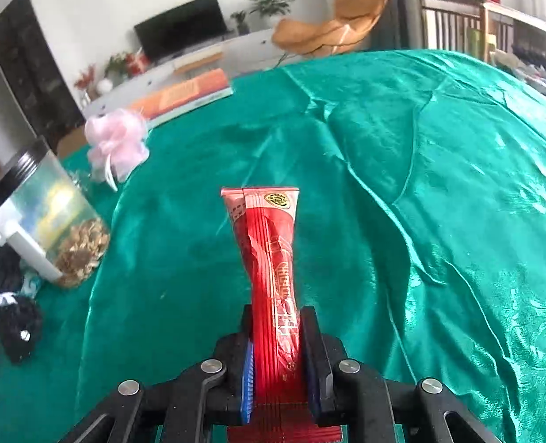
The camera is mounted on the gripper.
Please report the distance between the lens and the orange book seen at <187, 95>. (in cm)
40
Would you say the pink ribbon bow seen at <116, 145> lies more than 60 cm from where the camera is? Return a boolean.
false
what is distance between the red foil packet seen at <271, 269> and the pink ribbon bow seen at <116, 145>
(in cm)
27
